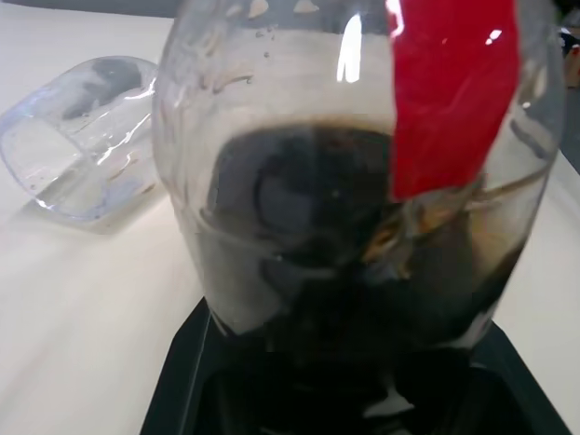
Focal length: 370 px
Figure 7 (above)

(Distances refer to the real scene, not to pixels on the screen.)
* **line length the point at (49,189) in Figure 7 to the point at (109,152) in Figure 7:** 5.3 cm
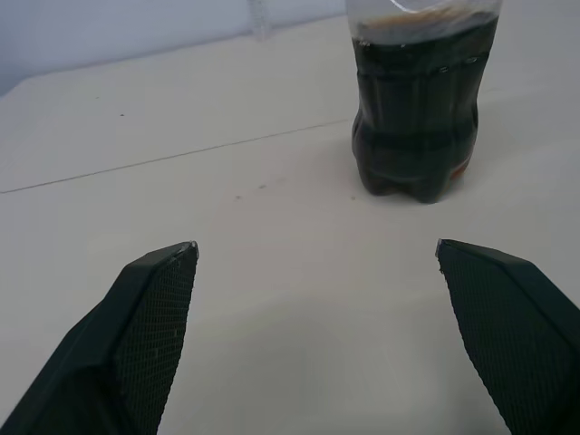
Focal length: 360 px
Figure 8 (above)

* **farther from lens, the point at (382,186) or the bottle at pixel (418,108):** The point at (382,186)
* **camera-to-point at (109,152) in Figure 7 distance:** 17.2 cm
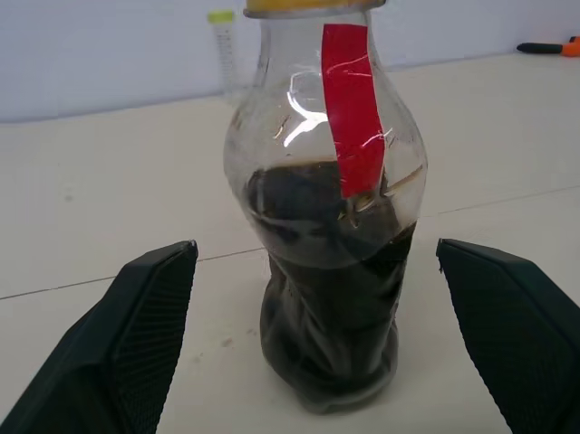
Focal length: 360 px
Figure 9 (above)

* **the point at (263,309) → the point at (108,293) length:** 9.7 cm
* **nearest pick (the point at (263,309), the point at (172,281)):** The point at (172,281)
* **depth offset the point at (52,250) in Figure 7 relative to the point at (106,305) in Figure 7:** 2.5 cm
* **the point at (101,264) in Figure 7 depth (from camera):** 17.1 cm
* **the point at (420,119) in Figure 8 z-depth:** 16.2 cm
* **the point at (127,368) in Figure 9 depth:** 6.0 cm
